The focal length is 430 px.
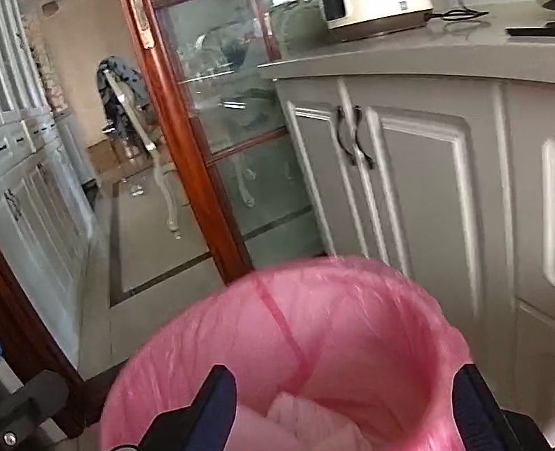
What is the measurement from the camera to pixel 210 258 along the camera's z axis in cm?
207.4

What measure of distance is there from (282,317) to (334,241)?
87.2 centimetres

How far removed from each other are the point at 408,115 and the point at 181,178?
31.10 inches

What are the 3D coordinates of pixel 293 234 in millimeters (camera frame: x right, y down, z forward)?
(54, 30, 1483)

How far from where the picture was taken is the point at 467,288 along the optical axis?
0.67m

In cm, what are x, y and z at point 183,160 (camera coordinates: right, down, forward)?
(-27.1, -18.8, 122.1)

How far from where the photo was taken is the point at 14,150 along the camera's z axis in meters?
1.83

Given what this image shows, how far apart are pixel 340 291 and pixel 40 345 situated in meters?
1.24

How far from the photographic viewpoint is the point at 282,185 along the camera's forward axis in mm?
1420

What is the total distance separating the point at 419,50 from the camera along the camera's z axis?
1.668 feet

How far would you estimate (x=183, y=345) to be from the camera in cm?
34.5

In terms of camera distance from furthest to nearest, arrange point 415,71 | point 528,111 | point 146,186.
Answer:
1. point 146,186
2. point 415,71
3. point 528,111

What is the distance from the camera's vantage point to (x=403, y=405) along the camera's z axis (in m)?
0.32

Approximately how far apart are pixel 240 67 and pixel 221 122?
0.18 meters

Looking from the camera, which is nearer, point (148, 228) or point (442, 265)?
point (442, 265)

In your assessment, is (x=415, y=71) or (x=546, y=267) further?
(x=415, y=71)

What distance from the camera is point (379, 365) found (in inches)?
13.27

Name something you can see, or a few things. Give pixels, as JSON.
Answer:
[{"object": "bin", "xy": [174, 401]}]
